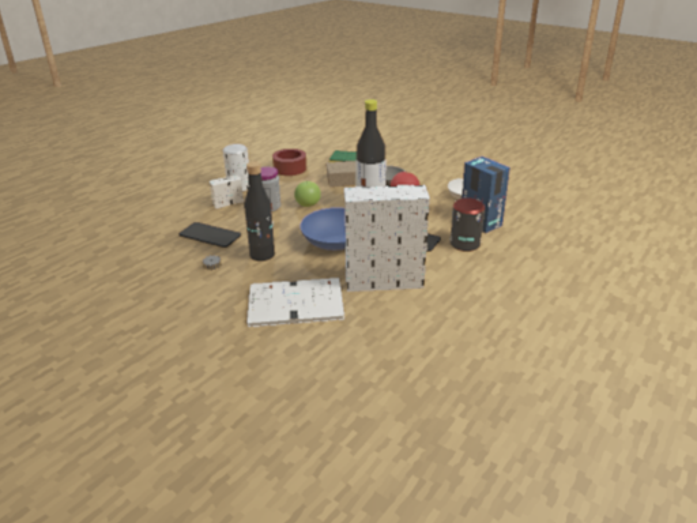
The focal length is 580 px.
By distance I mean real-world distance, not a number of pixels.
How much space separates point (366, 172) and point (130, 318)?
2.100ft

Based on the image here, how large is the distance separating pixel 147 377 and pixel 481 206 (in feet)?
2.575

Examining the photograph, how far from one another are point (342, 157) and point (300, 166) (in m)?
0.132

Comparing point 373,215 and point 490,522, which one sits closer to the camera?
point 490,522

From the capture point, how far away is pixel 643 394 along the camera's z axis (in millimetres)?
988

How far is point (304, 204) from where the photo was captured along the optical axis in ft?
5.067

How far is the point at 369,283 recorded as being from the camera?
1.237 meters

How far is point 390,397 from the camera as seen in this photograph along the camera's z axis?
997 millimetres

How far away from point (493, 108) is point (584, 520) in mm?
1745

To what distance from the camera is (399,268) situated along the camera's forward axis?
121.9 centimetres

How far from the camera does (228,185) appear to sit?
1.551 metres

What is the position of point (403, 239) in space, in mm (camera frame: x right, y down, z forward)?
(113, -47, 1179)

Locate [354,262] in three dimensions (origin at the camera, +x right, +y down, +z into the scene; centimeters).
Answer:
(1.3, 0.0, 120.5)

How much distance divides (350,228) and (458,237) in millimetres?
318

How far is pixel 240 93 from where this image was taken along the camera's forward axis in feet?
7.983

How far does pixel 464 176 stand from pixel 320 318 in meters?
0.535

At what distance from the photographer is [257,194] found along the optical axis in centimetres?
126.5

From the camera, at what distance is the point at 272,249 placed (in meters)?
1.351

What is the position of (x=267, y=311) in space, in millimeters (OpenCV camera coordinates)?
(-161, 97, 1179)
